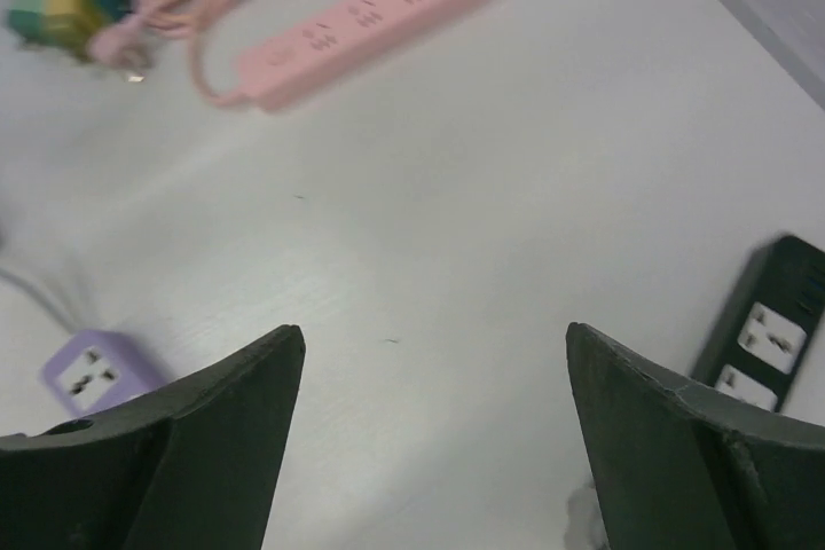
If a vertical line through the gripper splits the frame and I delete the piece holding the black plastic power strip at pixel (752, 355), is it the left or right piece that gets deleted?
Right.
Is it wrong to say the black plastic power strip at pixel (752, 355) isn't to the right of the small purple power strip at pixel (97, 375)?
Yes.
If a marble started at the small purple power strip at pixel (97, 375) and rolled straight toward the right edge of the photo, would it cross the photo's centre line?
Yes.
